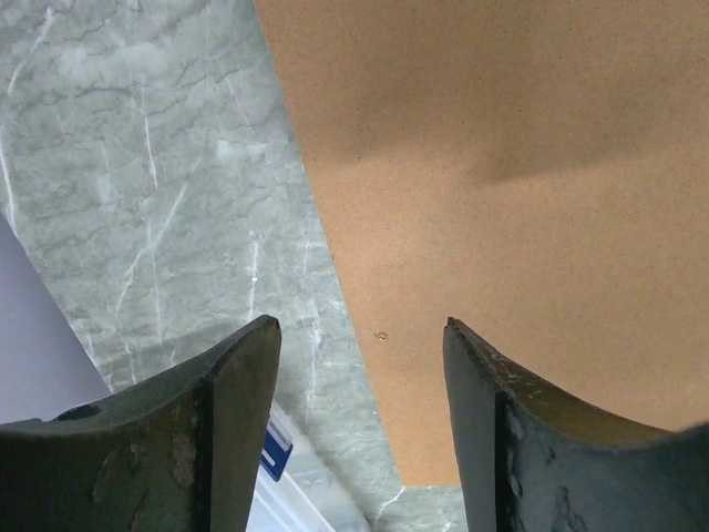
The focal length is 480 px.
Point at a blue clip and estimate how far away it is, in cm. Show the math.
Location: (277, 448)
Opposite edges: (272, 476), (281, 428)
Apparent span = √((281 − 272)² + (476 − 428)²) = 49 px
Physical span ≈ 2.4 cm
Distance = focal length × physical span ÷ apparent span = 480 × 2.4 ÷ 49 = 23.5 cm
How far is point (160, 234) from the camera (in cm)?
22.9
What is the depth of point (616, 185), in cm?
18.0
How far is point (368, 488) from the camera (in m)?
0.30
